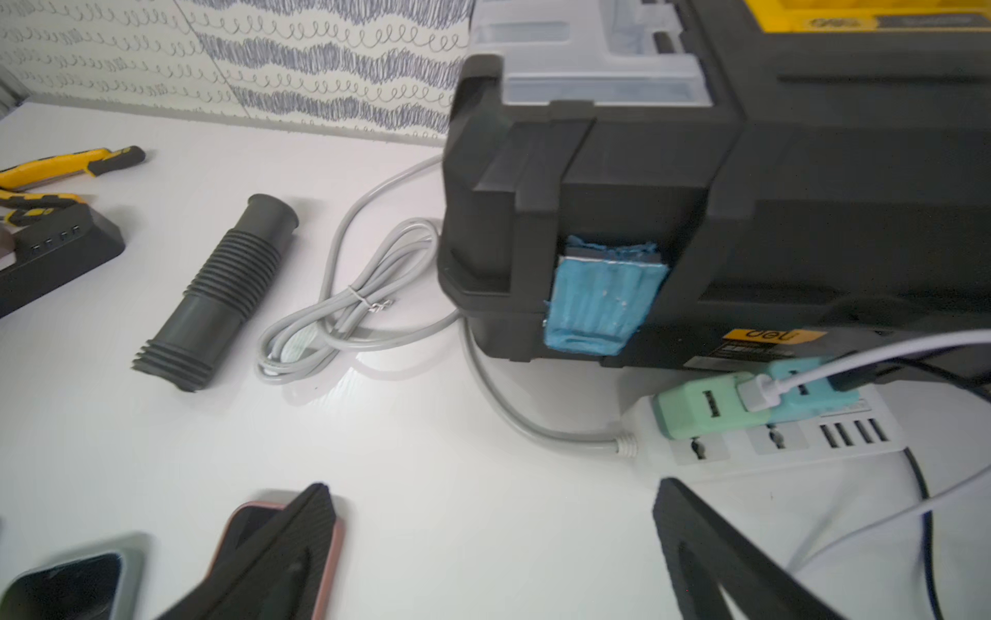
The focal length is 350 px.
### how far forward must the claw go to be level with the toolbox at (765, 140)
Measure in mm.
82 mm.

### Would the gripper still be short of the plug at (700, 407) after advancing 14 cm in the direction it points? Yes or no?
No.

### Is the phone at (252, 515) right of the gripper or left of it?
Left.

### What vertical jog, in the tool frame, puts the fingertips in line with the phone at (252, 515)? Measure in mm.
Down: 124 mm.

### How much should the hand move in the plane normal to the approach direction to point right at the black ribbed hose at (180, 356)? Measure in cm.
Left: 22.5 cm; down: 5.6 cm.

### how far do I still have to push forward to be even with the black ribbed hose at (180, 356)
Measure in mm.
143 mm.

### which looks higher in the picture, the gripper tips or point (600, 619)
The gripper tips.

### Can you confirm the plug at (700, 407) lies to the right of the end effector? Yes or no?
Yes.

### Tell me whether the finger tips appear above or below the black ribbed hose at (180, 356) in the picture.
Below.

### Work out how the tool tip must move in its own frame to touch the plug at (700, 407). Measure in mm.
Right: 115 mm; down: 47 mm; forward: 87 mm.

